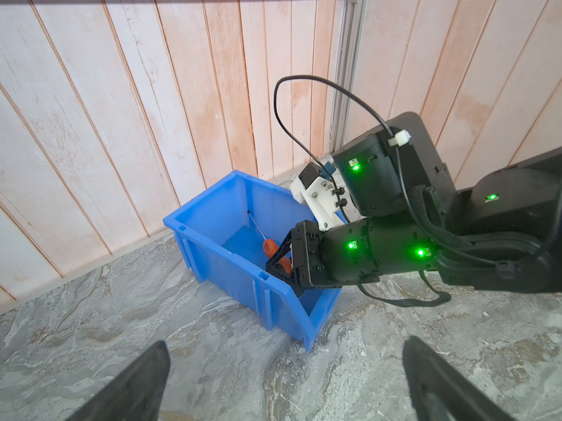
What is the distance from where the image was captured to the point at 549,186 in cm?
12.9

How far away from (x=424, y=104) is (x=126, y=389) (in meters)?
0.65

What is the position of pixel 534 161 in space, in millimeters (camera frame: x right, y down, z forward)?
(166, -30, 151)

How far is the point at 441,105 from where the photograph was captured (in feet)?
1.66

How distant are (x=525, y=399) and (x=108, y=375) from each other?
499 mm

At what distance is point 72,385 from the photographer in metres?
0.29

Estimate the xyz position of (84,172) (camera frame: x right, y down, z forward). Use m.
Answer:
(-0.315, -0.056, 0.387)

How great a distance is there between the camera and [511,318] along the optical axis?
1.077ft

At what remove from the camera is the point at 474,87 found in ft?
1.49

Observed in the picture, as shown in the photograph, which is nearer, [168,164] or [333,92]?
[168,164]

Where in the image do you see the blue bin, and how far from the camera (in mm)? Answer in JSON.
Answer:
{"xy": [233, 284], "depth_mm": 329}

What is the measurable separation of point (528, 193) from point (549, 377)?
1.000 ft

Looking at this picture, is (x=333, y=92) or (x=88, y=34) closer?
(x=88, y=34)

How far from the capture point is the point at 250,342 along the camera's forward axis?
316mm

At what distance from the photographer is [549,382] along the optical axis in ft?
0.89

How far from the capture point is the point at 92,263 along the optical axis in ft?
1.48

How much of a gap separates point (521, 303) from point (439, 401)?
0.42 meters
